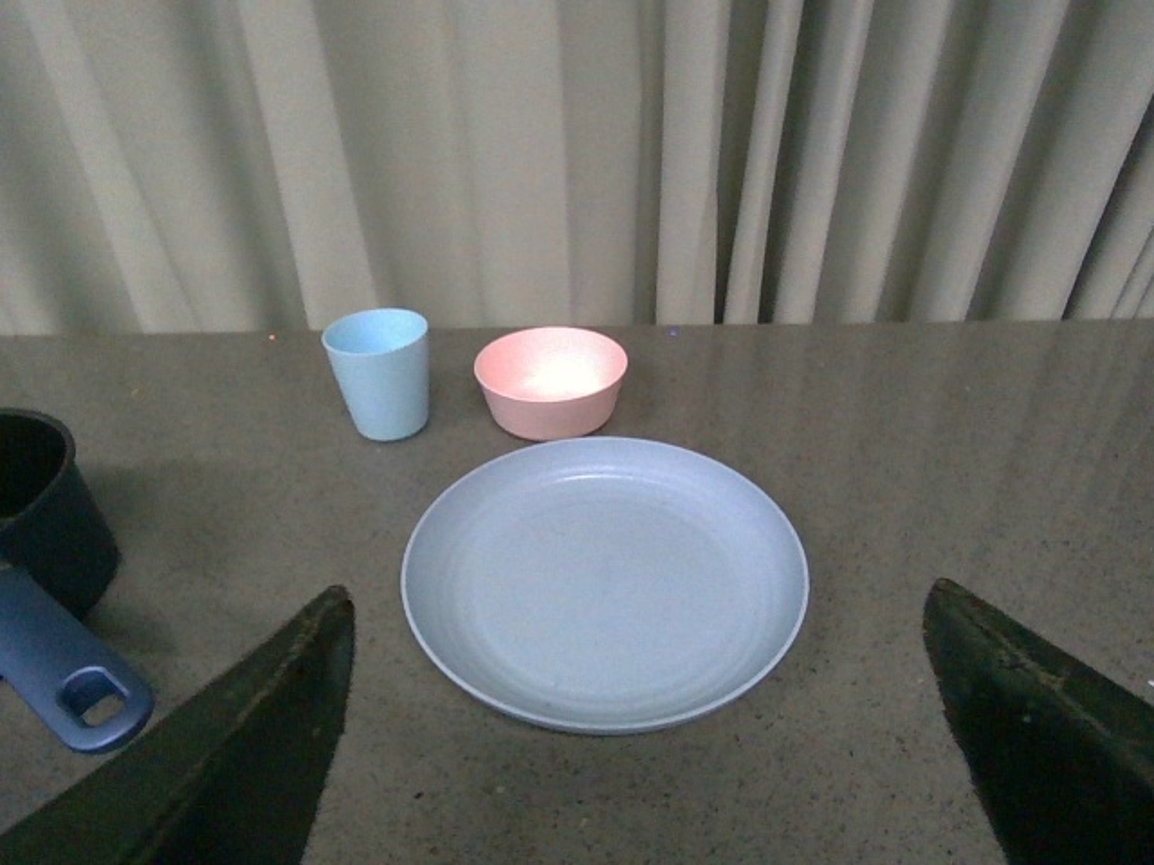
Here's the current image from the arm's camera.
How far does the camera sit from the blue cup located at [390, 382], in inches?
20.5
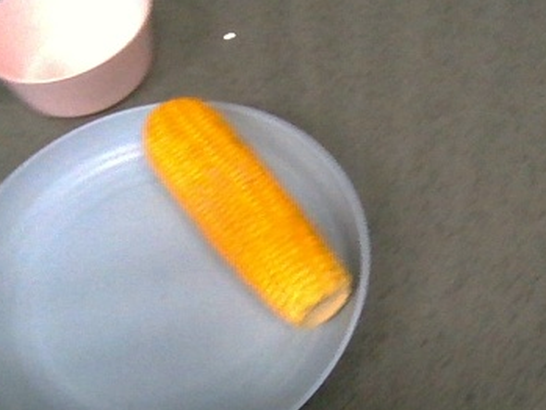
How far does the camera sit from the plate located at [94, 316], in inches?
13.3
